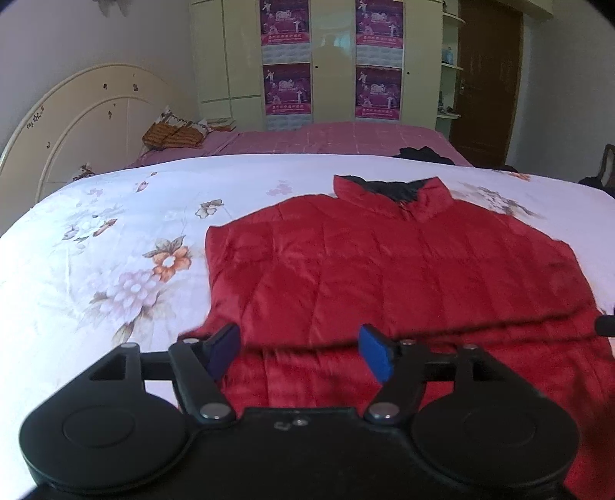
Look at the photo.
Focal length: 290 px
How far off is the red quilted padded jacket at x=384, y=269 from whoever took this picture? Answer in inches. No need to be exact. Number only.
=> 9
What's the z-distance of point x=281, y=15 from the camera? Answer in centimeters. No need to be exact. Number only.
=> 156
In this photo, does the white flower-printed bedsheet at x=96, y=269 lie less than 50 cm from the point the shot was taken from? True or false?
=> true
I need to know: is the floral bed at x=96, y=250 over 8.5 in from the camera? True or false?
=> true
